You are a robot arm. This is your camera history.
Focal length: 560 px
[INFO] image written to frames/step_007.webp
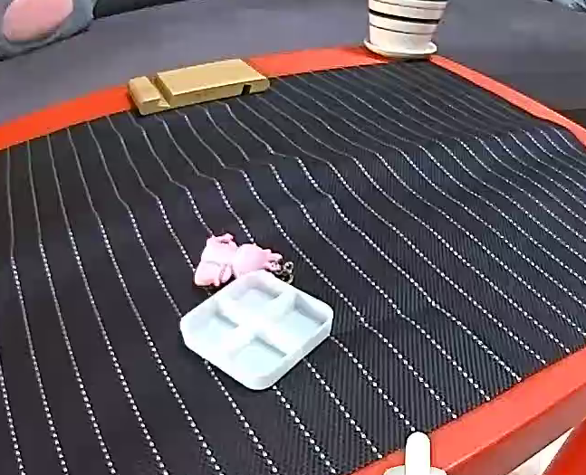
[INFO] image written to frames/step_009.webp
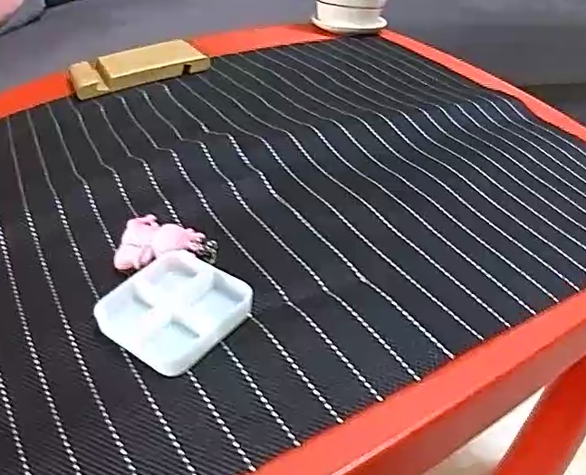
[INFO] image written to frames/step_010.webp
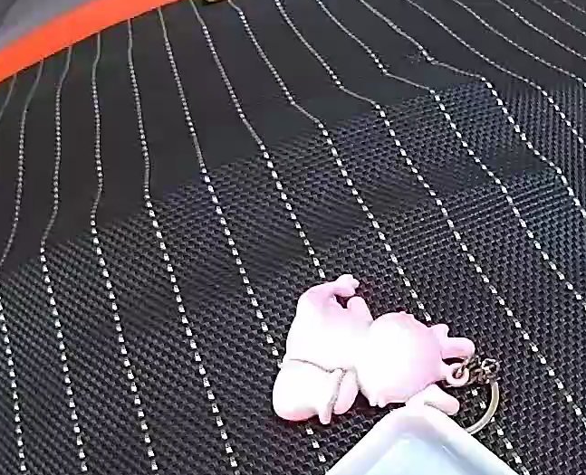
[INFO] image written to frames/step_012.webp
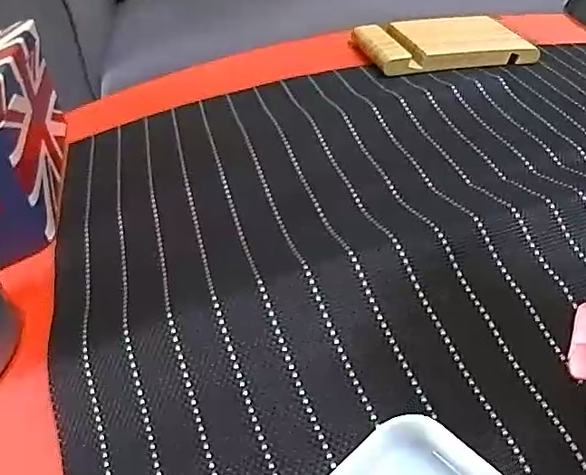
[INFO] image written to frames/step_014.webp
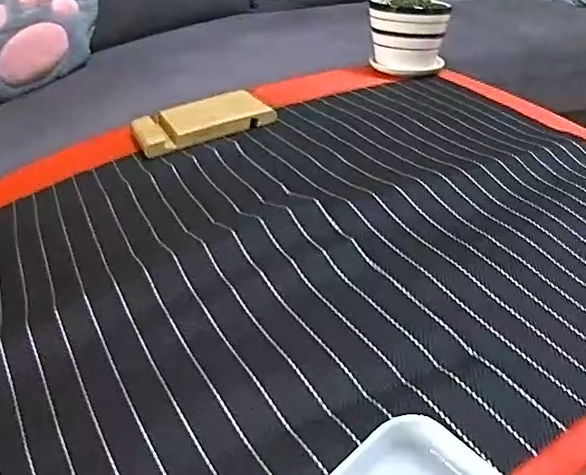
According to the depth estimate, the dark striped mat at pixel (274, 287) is 32.3 centimeters from the camera.
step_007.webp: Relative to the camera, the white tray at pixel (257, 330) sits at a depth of 25.7 centimeters.
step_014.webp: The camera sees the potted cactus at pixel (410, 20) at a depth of 58.7 centimeters.
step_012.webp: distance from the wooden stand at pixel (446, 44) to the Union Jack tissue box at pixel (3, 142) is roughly 30.8 centimeters
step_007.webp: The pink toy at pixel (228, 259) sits 30.1 centimeters from the camera.
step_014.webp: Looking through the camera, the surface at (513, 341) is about 27.2 centimeters away.
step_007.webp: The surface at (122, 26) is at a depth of 98.6 centimeters.
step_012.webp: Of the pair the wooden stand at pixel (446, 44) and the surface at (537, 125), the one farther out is the wooden stand at pixel (446, 44).
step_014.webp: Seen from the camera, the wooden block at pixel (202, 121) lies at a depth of 52.1 centimeters.
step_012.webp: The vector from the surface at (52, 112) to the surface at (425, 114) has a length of 26.0 centimeters.
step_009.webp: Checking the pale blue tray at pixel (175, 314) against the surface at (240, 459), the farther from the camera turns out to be the pale blue tray at pixel (175, 314).
